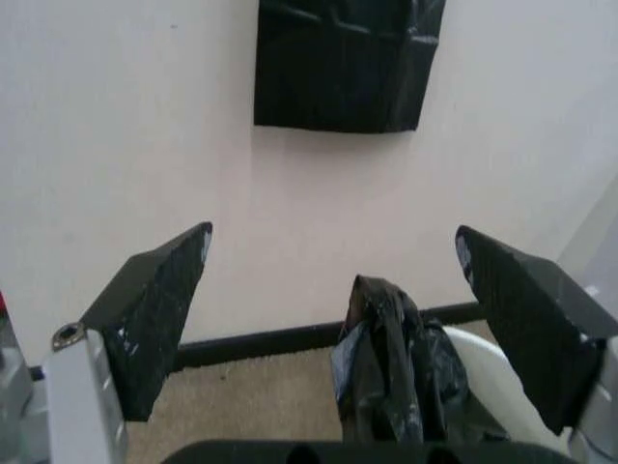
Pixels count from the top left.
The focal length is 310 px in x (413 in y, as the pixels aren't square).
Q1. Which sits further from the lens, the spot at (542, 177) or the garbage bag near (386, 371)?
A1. spot at (542, 177)

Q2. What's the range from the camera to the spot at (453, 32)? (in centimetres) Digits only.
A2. 54

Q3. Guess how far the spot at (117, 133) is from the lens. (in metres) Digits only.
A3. 0.45

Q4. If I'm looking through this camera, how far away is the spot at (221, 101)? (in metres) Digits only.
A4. 0.47

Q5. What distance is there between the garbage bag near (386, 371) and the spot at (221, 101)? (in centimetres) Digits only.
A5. 37

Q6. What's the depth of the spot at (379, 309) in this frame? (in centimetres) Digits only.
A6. 39

